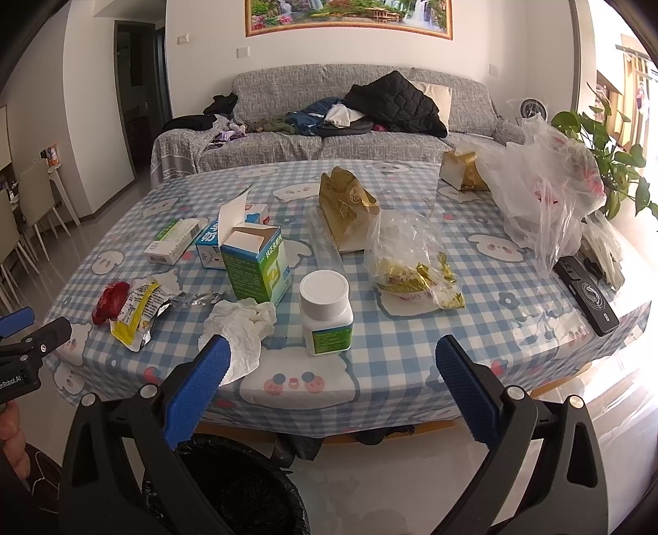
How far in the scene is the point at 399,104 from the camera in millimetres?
1131

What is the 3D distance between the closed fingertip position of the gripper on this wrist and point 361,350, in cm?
10.1

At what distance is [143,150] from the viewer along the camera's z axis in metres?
2.698

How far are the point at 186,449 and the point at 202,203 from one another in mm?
473

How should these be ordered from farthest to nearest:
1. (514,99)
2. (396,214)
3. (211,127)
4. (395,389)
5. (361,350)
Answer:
(514,99)
(211,127)
(396,214)
(361,350)
(395,389)

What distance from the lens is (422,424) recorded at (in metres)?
0.399

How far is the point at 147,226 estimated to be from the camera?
410 millimetres

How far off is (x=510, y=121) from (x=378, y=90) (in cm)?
125.5

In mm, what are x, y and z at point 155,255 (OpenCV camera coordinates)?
(-266, -19, 306)

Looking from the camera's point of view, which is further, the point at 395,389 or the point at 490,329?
the point at 490,329

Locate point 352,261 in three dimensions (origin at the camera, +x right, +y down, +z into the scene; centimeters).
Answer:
(2.1, -0.9, 31.7)

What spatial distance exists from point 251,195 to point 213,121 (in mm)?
1098

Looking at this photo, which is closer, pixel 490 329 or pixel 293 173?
pixel 490 329

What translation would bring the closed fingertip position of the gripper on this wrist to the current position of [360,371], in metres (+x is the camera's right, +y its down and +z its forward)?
(0.021, 0.052, 0.075)

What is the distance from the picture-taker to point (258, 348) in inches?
8.12

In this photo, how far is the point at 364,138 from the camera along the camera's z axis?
42.62 inches

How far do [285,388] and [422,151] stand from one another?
3.920 ft

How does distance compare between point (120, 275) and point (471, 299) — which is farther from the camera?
point (120, 275)

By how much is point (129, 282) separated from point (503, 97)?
2544 mm

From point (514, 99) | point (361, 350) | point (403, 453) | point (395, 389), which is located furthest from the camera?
point (514, 99)

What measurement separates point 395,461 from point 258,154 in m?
1.266

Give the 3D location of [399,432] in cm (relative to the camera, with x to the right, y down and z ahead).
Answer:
(12.1, 30.9, 39.2)

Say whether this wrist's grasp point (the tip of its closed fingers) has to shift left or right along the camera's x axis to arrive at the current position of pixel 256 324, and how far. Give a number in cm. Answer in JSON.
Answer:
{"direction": "left", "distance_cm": 7.1}

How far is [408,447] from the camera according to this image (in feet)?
1.624

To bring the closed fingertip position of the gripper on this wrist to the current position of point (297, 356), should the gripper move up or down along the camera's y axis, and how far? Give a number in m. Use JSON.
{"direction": "down", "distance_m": 0.043}

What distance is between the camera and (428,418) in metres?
0.276

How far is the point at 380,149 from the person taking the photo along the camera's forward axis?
106.7cm
